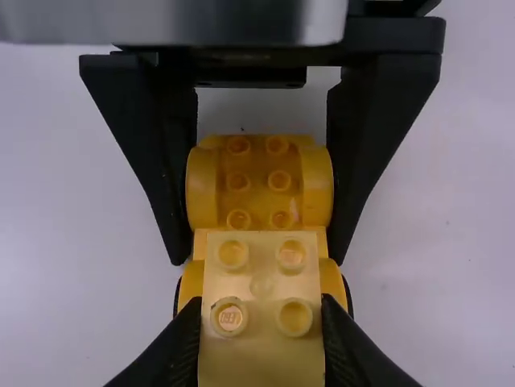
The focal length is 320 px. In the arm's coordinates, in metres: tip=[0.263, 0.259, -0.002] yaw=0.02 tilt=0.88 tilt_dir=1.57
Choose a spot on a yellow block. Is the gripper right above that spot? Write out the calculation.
Yellow block: at (261, 322)
Where the gripper would land: (260, 313)
Gap right in the picture ≈ 0.000 m
Gap up in the picture ≈ -0.004 m
Picture right, in the arm's axes = (cos(yaw), sin(yaw)) = (cos(0.02), sin(0.02)) = (1.000, 0.020)
Picture up, in the arm's axes = (-sin(yaw), cos(yaw)) = (-0.020, 1.000)
Move = gap right * picture right + gap up * picture up = 0.000 * (1.000, 0.020) + (-0.004) * (-0.020, 1.000) = (0.000, -0.004) m
Target = tip + move = (0.263, 0.259) + (0.000, -0.004) = (0.263, 0.255) m
Distance to move = sqrt(0.000^2 + (-0.004)^2) = 0.004 m
Lined up (within 0.02 m)? 0.004 < 0.02, so yes
